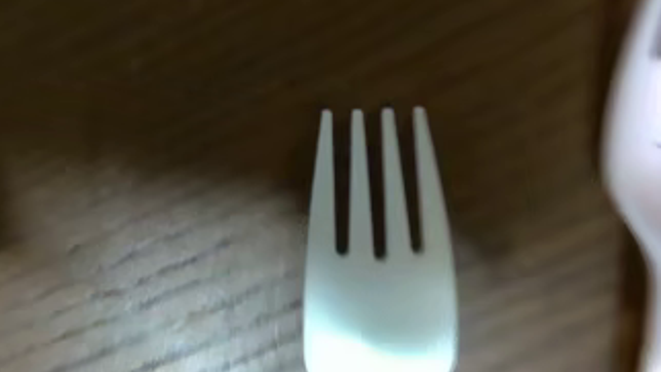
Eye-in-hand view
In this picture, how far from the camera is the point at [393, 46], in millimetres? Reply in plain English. The point at [393, 46] sits about 113mm away.
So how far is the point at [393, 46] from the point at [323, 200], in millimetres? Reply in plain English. Somewhere around 29mm.
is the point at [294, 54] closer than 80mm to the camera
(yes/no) no
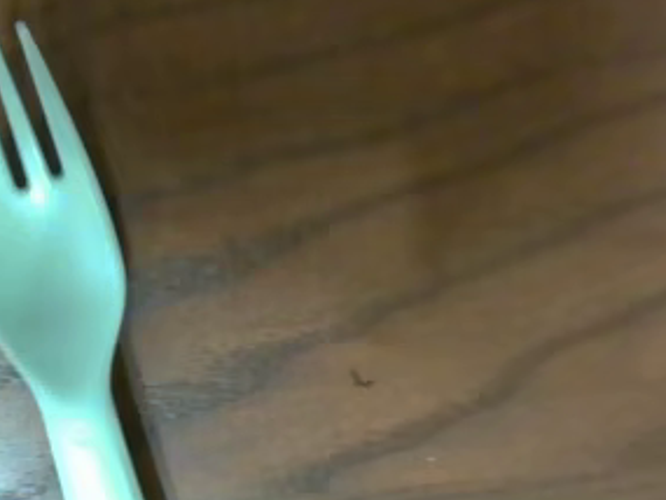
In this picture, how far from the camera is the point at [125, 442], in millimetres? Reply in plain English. The point at [125, 442] sits about 130mm away.
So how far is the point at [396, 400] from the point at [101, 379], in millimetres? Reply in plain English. Somewhere around 53mm.
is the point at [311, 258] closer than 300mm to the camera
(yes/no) yes
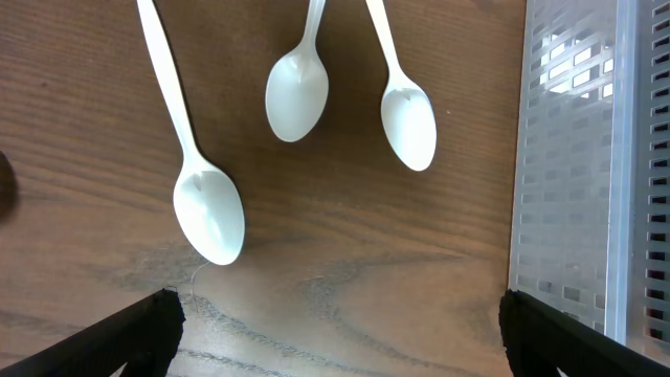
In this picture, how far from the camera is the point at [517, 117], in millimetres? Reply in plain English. The point at [517, 117] sits about 250mm away.
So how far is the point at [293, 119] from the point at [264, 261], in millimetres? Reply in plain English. Somewhere around 89mm.
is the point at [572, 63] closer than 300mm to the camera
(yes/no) yes
